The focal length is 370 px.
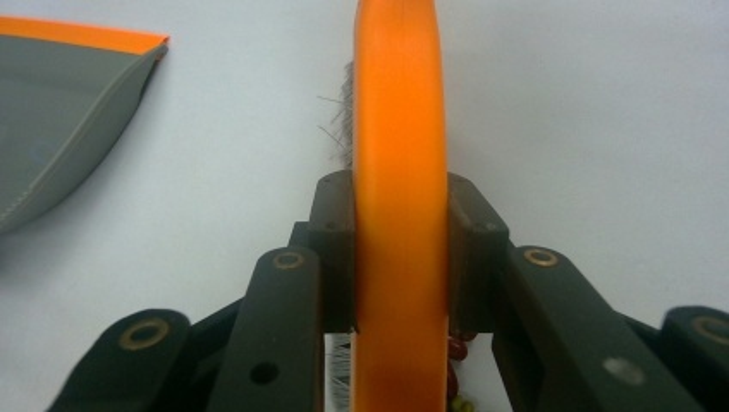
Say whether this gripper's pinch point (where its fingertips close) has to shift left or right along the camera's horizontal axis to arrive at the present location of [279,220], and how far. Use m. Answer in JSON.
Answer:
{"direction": "left", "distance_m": 0.045}

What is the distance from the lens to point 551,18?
14.9cm

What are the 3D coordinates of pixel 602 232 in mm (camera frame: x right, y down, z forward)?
(83, 9, 129)

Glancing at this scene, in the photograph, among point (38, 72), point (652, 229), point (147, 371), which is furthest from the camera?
point (38, 72)

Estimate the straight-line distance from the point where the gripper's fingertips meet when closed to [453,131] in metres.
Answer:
0.060

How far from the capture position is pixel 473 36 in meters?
0.156

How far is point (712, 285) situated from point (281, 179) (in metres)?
0.160

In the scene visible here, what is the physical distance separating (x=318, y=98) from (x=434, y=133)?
4.09 inches

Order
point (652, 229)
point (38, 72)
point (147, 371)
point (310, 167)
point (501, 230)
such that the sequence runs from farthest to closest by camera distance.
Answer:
point (38, 72) > point (310, 167) > point (652, 229) > point (501, 230) > point (147, 371)

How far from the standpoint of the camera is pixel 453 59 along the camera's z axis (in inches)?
6.14

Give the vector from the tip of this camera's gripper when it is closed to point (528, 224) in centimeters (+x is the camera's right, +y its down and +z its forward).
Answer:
(5.1, -0.2, 2.3)

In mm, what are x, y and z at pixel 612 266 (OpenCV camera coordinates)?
(85, 20, 126)

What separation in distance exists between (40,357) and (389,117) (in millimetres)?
218

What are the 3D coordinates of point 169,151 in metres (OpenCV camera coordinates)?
(-0.097, -0.028, 0.187)

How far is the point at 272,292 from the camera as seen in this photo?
0.207 feet

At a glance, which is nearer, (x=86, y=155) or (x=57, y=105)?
(x=86, y=155)

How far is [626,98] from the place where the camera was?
0.135m

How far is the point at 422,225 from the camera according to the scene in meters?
0.077

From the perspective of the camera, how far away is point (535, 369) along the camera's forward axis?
0.207ft

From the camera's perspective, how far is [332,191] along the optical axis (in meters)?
0.091

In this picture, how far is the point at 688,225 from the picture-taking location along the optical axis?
12.3 cm

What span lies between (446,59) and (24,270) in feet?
0.785

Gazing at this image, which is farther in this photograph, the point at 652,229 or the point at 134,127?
the point at 134,127

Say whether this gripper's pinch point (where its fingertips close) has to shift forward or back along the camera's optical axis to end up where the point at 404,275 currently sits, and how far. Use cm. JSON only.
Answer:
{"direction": "back", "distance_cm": 3.6}

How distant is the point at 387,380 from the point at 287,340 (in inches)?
1.11

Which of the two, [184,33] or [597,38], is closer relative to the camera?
[597,38]

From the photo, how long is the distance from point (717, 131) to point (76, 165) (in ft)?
0.868
